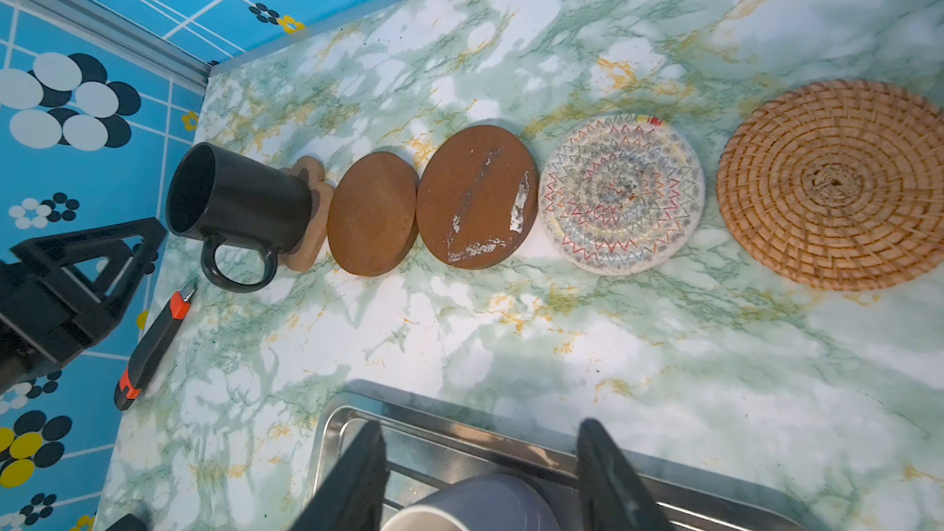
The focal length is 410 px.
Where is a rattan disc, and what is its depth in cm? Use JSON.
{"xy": [853, 187], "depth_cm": 20.9}
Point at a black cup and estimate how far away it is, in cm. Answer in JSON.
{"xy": [237, 202], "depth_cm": 35.7}
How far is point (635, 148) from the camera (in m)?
0.27
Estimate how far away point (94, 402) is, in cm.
57.0
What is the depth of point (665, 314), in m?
0.24
